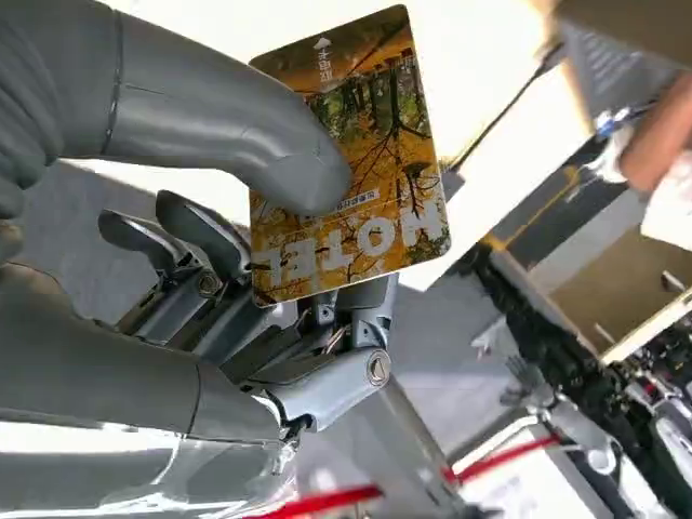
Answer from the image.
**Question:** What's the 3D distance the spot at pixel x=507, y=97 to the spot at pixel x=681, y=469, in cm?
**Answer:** Approximately 167.0 centimetres.

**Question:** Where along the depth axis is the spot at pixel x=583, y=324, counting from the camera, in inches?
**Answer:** It's 95.7 inches away.

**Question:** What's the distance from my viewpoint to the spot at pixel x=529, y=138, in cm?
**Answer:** Its depth is about 52.0 centimetres.

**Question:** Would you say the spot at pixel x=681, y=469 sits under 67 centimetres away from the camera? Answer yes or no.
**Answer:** no

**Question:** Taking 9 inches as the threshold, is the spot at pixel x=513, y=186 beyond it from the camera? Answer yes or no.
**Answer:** yes

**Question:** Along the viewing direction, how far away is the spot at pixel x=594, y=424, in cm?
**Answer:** It's 159.5 centimetres away.

